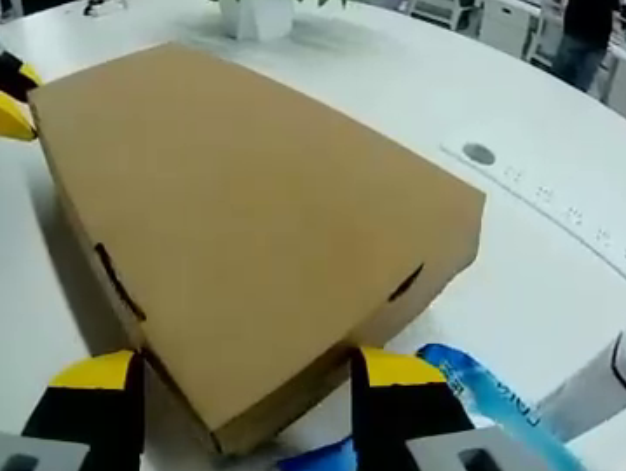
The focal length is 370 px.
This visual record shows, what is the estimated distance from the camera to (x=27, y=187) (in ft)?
0.857

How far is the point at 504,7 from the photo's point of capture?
2162mm

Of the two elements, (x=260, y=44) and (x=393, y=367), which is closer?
(x=393, y=367)

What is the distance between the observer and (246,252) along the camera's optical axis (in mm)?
123

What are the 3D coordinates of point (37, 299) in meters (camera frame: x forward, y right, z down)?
(0.190, -0.177, 0.048)

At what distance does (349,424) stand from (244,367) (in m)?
0.106

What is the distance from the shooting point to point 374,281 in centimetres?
12.0

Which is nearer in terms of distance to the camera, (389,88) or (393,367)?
(393,367)

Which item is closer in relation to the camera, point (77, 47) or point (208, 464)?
point (208, 464)

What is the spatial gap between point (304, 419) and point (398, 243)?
0.341ft

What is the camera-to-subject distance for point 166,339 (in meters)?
0.097

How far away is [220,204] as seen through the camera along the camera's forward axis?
139 millimetres

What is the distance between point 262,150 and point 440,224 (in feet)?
0.284

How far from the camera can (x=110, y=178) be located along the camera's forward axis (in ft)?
0.475

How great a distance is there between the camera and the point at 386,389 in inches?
3.58

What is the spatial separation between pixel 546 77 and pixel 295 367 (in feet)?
2.874

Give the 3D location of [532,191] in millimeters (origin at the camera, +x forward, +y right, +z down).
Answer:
(334, 233, -38)
